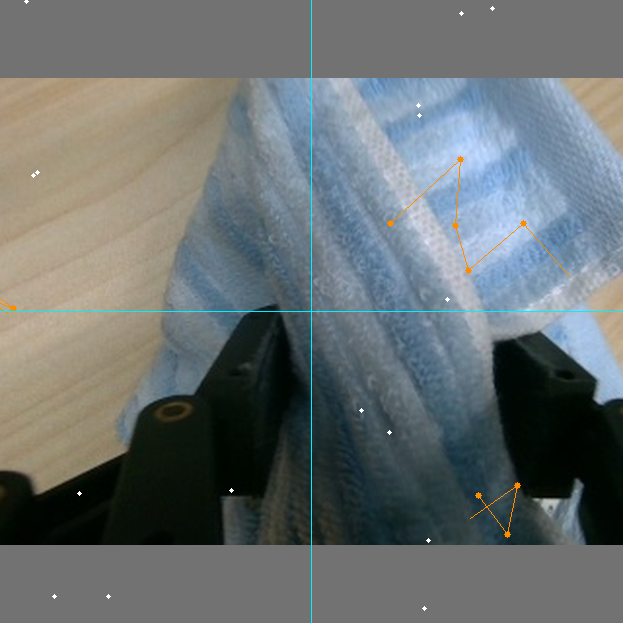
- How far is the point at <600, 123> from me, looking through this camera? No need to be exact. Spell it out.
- eighteen centimetres
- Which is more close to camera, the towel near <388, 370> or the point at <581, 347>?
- the towel near <388, 370>
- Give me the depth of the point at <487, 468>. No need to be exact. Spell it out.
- eight centimetres
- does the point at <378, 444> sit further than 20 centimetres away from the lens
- no
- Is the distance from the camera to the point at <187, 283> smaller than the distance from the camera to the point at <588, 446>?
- no
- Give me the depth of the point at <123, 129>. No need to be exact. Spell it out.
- fifteen centimetres
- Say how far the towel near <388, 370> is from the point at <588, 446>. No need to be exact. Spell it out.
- four centimetres
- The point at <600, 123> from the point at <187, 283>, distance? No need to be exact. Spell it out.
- nineteen centimetres
